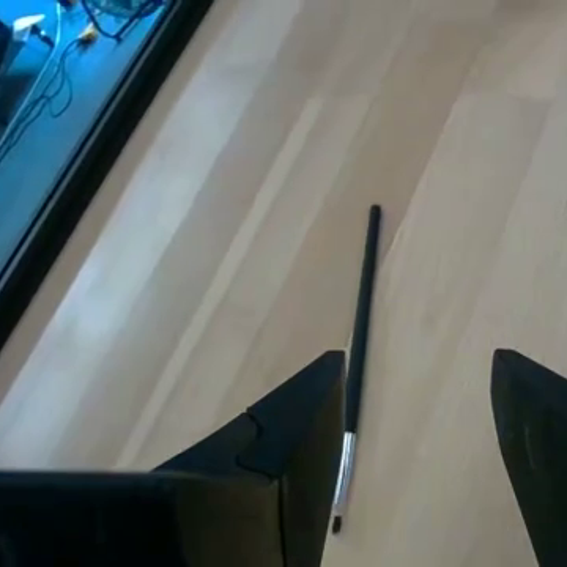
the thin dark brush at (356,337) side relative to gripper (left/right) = left
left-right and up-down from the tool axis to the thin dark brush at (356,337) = 1 centimetre left, then 4 centimetres down
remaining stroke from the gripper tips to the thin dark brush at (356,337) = 11 centimetres
